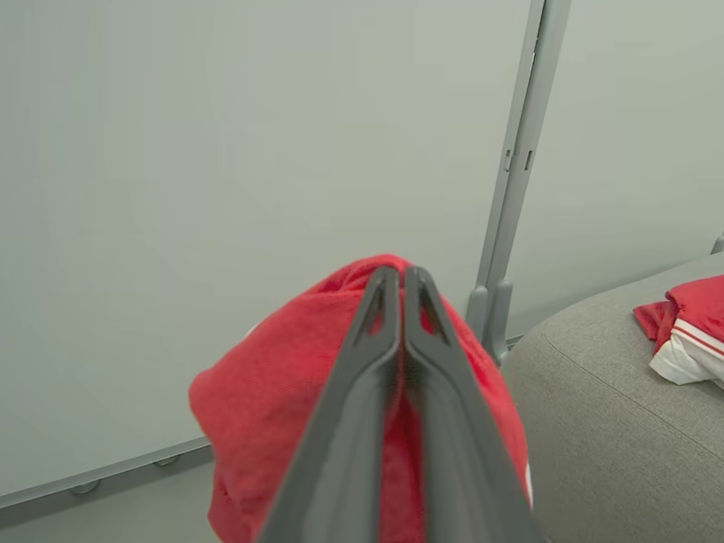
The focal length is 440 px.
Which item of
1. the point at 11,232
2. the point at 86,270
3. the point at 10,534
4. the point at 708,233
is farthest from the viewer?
the point at 708,233

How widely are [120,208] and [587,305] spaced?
0.588m

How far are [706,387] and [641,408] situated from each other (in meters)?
0.070

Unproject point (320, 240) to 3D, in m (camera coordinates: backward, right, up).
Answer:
(-0.614, -0.056, 0.045)

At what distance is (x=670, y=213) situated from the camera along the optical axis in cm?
105.1

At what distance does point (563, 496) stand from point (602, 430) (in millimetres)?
99

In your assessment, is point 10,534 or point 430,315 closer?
point 430,315

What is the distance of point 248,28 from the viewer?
0.451 metres

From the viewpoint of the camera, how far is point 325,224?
23.83 inches

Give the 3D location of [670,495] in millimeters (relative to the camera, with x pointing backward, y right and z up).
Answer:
(-379, 284, -207)

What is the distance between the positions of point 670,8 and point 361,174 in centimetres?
67.9

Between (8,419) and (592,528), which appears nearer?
(592,528)

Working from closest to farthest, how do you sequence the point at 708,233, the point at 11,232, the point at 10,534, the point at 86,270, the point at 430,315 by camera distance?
the point at 430,315 → the point at 11,232 → the point at 86,270 → the point at 10,534 → the point at 708,233

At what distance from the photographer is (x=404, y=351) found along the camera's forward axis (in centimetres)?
8.3

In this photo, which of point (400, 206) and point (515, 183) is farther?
point (515, 183)

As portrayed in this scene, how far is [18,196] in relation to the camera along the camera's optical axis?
42.9 centimetres

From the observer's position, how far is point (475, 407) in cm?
6.8

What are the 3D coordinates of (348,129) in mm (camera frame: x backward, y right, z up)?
(-560, -17, 185)

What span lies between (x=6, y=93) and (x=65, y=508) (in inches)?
21.85

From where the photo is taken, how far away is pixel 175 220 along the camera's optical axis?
510mm

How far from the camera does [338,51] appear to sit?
50.5 centimetres

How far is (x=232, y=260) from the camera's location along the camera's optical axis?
566mm

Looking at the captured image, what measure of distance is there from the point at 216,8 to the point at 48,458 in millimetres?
579
